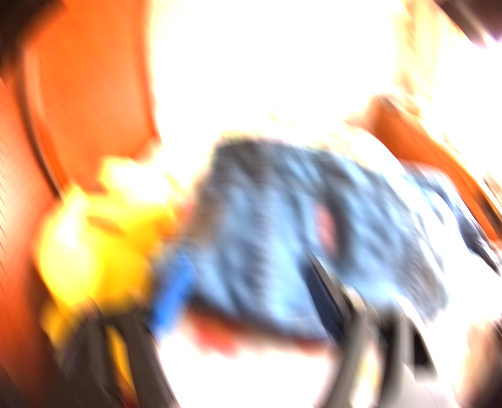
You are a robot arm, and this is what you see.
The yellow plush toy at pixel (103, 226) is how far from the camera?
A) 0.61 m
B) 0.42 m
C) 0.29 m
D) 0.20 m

C)

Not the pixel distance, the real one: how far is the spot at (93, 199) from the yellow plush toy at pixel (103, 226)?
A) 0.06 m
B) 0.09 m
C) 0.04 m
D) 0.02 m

A)

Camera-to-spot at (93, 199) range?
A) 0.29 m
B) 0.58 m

A)

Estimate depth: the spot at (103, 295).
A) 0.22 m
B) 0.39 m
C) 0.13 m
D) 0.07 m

A)

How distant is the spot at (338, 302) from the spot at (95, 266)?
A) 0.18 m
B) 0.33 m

B)

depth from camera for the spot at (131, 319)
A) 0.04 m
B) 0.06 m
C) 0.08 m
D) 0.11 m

B)

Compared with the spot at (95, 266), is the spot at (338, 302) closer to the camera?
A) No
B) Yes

B)

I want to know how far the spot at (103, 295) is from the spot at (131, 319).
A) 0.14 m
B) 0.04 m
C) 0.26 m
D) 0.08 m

C)

